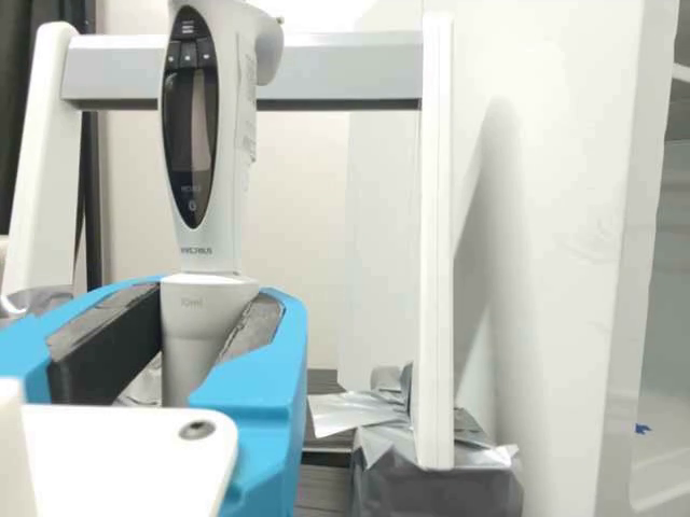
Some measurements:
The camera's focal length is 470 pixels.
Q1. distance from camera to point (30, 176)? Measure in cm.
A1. About 31.6 cm.

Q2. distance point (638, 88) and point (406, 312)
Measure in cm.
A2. About 24.9 cm.

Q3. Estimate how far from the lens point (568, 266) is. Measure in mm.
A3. It's 295 mm away.

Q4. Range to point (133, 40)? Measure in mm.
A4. Its depth is about 335 mm.

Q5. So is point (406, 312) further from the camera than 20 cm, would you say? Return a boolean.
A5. true

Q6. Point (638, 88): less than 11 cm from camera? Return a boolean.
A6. false

